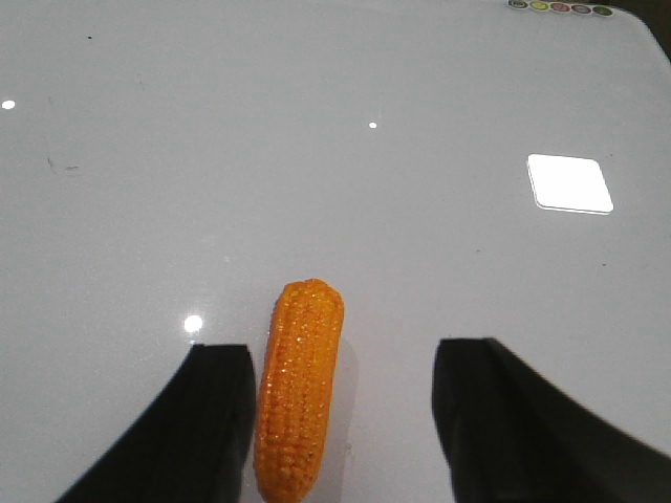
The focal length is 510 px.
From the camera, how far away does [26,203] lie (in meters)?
0.410

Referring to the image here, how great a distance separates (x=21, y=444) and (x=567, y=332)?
1.159ft

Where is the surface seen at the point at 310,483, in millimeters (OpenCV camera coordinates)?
(-11, 128, 273)

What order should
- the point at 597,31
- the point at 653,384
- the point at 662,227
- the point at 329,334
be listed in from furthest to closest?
1. the point at 597,31
2. the point at 662,227
3. the point at 653,384
4. the point at 329,334

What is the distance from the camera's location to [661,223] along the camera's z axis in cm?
43.8

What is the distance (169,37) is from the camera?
577mm

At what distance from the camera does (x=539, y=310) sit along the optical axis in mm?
375

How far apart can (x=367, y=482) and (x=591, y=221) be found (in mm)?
286

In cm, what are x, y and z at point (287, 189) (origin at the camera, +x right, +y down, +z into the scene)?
(-3.8, -4.3, 43.9)

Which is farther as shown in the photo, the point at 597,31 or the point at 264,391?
the point at 597,31

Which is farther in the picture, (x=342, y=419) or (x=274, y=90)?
(x=274, y=90)

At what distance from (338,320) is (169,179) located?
0.208 m

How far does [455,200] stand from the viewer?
442 millimetres

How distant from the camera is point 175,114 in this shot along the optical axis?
19.39 inches

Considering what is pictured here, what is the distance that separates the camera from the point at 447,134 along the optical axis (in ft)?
1.634

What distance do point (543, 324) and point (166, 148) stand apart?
343 millimetres

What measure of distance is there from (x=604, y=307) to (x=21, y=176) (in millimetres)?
469

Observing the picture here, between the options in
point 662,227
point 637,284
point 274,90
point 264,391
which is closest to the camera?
point 264,391

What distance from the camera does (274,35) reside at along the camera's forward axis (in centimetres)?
59.3

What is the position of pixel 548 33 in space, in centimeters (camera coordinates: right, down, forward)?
(26.4, -25.2, 63.5)

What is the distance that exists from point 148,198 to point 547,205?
0.335 metres

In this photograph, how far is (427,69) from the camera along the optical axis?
568mm
